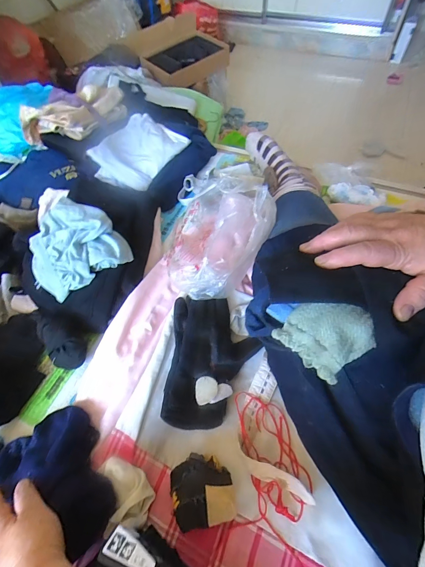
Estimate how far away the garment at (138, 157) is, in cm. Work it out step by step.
Opposite edges: (159, 124), (105, 181)
Physical size ≈ 19.5 cm
Size in pixels = sqrt((159 - 105)^2 + (181 - 124)^2) = 79 px
Focal length ≈ 300 px
Distance from the camera = focal length * physical size / size in pixels = 300 * 19.5 / 79 = 74.1 cm
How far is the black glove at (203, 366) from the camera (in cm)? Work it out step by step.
Opposite edges: (212, 298), (212, 429)
Physical size ≈ 20.8 cm
Size in pixels = 429 - 298 = 131 px
Distance from the camera = focal length * physical size / size in pixels = 300 * 20.8 / 131 = 47.6 cm
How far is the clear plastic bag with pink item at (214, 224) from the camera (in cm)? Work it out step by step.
Opposite edges: (223, 169), (223, 298)
Physical size ≈ 25.2 cm
Size in pixels = 298 - 169 = 129 px
Distance from the camera = focal length * physical size / size in pixels = 300 * 25.2 / 129 = 58.6 cm
